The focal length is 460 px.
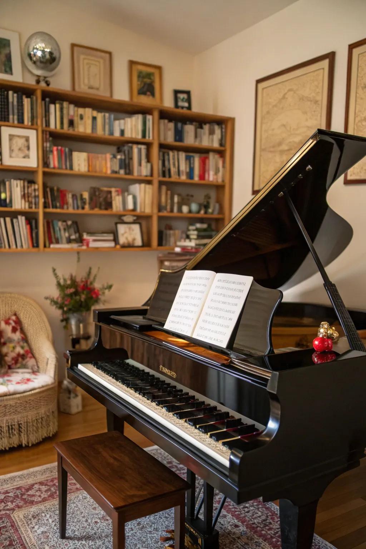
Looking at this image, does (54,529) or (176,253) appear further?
(176,253)

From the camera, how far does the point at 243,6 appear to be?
11.8ft

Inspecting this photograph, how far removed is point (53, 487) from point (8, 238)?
73.4 inches

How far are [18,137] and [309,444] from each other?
305cm

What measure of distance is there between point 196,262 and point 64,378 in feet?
7.36

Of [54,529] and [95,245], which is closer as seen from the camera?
[54,529]

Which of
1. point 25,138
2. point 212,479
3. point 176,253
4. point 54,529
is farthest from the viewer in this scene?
point 176,253

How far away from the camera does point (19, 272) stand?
3.86 metres

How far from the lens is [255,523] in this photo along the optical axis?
2230 millimetres

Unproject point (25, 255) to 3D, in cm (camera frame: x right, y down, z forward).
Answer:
(-132, -16, 385)

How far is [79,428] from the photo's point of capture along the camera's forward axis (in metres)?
3.26

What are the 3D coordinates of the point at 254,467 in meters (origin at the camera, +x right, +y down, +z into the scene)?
(0.19, 0.52, 1.25)

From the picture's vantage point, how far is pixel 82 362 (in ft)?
7.77

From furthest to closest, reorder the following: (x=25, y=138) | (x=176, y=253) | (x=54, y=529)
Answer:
(x=176, y=253) > (x=25, y=138) > (x=54, y=529)

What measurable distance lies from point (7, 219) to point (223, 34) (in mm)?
2500

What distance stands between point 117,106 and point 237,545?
330 centimetres

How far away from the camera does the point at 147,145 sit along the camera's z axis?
4.06 metres

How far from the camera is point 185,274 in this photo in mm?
2094

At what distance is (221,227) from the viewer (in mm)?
4430

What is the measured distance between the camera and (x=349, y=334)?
173cm

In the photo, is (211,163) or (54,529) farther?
(211,163)

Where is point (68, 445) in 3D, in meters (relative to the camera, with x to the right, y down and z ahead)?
(-0.48, 0.71, 1.92)

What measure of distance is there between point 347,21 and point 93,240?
2451 millimetres
